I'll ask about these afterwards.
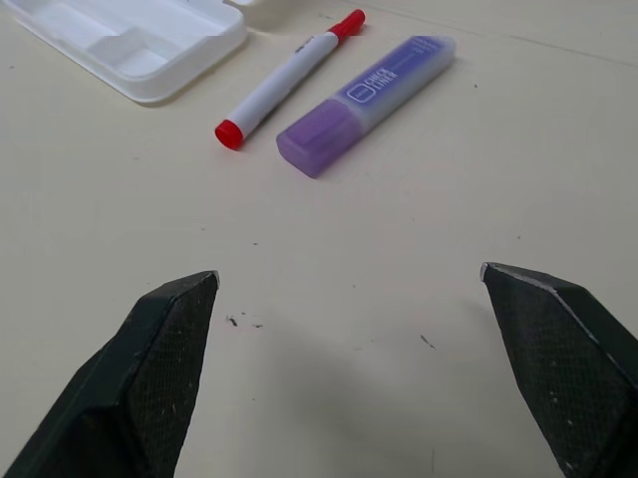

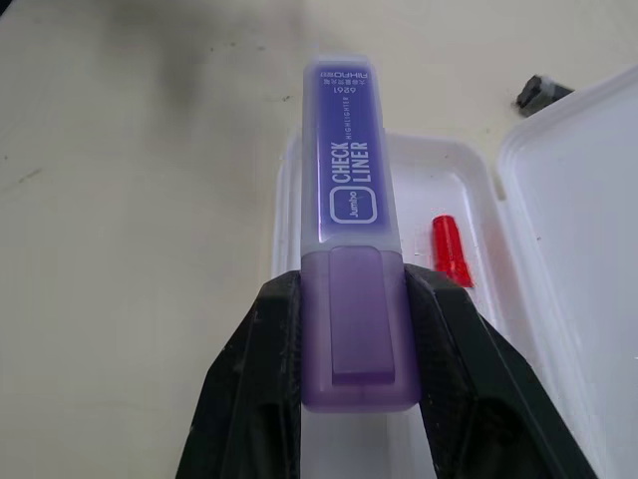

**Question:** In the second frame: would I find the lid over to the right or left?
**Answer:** right

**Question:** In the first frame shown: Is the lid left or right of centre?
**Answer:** left

